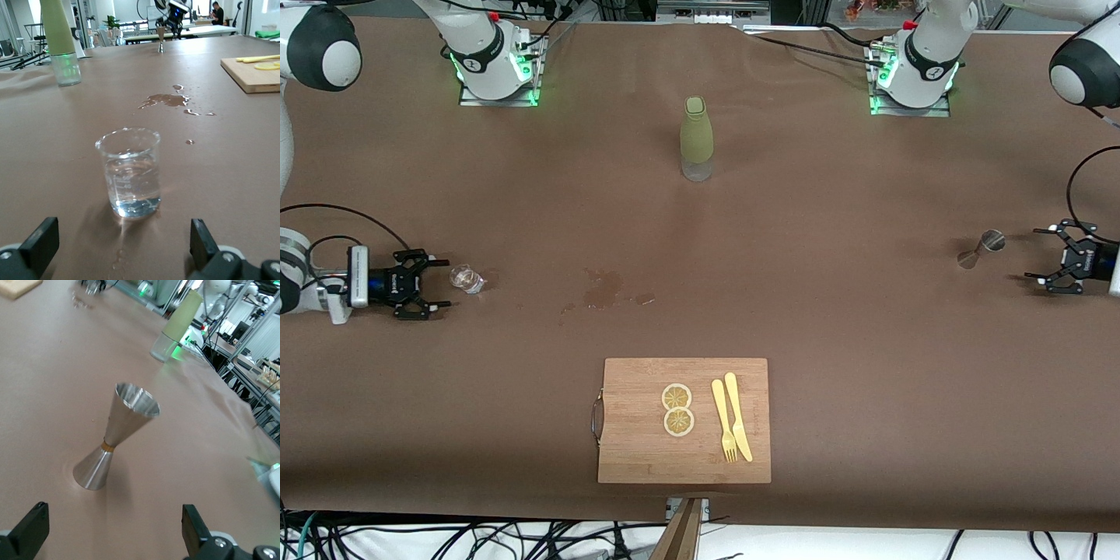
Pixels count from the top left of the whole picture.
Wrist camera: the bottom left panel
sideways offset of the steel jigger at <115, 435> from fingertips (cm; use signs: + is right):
-0.5
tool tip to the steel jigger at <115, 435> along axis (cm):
6.3
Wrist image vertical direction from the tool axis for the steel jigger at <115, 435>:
up
